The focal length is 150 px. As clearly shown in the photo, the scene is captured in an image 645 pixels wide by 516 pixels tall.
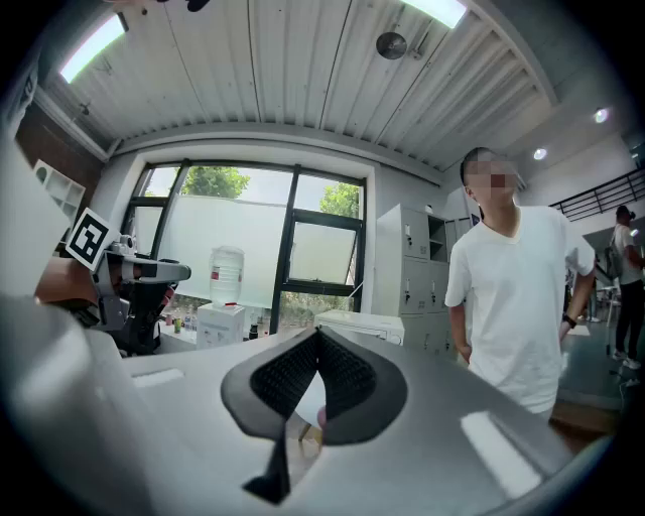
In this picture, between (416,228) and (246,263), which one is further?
(246,263)

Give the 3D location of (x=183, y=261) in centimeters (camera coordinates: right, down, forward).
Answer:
(-163.3, 9.0, 147.1)

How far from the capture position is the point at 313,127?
4.885 ft

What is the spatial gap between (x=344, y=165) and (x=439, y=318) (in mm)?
1933

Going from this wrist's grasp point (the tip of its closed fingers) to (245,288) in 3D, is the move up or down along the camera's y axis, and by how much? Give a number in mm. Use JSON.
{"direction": "down", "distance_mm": 328}

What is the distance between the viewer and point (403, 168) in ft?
5.624

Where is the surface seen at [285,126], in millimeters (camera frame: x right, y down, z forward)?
(-397, -1462, 1429)

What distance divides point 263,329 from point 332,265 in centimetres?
109.9

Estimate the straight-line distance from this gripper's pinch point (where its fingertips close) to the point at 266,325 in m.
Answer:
1.745

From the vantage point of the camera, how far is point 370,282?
4.927 feet

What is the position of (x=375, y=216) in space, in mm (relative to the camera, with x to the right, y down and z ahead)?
(594, -410, 1573)

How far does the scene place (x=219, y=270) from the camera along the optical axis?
1006mm

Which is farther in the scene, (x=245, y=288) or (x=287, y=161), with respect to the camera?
(x=287, y=161)

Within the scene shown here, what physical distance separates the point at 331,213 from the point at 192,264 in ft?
5.873

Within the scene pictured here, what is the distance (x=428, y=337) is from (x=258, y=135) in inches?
103.26

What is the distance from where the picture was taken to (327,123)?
1.429 metres

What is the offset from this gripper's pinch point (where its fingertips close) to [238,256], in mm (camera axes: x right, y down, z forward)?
(-636, -34, 1009)

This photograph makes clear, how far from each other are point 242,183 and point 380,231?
174.0cm

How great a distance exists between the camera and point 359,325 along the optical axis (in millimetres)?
632

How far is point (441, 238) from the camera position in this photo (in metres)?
1.252

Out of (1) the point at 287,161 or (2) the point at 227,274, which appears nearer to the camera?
(2) the point at 227,274

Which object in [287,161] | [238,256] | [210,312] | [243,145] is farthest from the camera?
[287,161]

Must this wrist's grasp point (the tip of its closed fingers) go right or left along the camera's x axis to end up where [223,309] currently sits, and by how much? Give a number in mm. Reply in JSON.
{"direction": "left", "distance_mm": 704}

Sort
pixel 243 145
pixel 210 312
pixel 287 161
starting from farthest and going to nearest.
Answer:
pixel 287 161
pixel 243 145
pixel 210 312

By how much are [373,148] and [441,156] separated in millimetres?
976

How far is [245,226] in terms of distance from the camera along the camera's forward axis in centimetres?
165.3

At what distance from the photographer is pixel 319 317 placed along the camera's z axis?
0.721m
